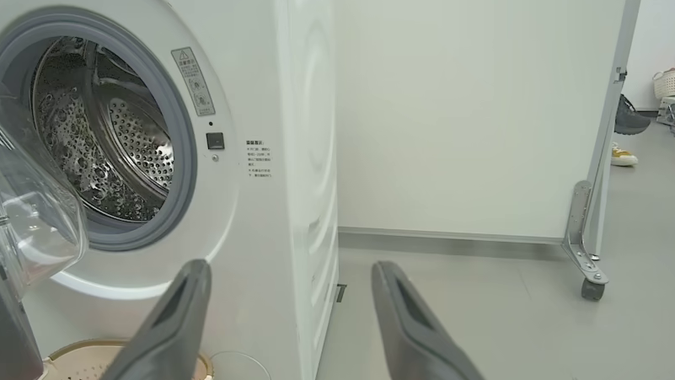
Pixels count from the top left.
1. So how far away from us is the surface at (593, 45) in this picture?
40.1 inches.
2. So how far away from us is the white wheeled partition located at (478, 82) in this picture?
42.3 inches.
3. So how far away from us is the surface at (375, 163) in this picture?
45.9 inches.
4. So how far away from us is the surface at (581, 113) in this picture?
41.8 inches.
